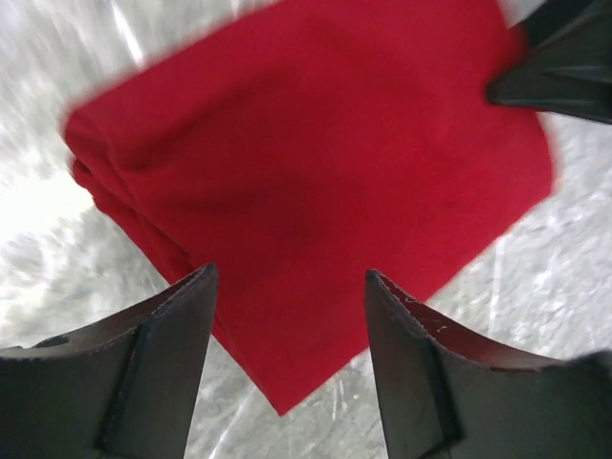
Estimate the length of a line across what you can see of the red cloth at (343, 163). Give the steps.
Real size ≈ 21.2 cm
Endpoints: (231, 24), (443, 285)
Apparent size = √((443 - 231)² + (285 - 24)²) = 336 px
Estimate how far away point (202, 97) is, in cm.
18.1
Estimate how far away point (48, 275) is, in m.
0.187
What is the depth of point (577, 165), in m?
0.353
